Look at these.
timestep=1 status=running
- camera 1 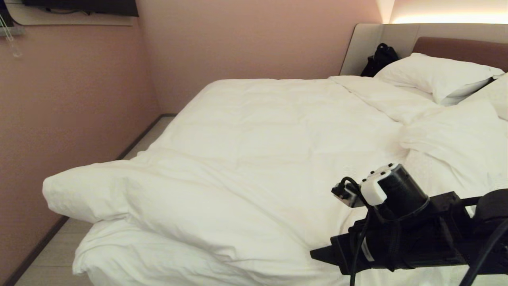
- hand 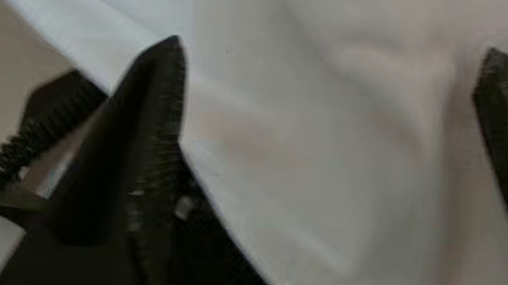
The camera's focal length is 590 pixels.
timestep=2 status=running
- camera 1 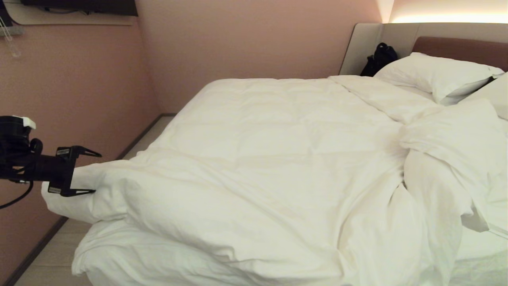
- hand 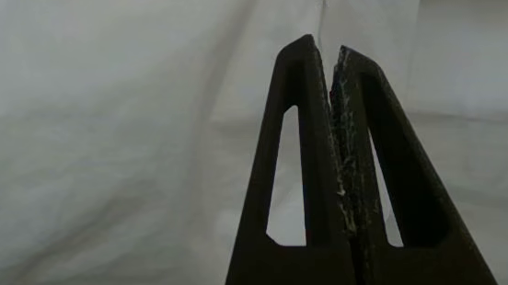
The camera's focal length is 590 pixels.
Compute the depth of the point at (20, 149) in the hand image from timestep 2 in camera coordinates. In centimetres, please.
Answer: 23.6 cm
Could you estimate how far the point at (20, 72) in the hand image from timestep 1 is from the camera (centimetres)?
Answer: 96.4 cm
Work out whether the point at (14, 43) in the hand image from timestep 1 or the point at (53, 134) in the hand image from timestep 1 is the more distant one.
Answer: the point at (14, 43) in the hand image from timestep 1
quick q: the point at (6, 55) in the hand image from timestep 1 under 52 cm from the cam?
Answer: no
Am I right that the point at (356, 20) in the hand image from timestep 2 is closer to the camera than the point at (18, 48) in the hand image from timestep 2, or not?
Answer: no
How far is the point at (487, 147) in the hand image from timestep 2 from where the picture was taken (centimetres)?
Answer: 28.3 cm
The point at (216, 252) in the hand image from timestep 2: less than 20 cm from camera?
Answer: no
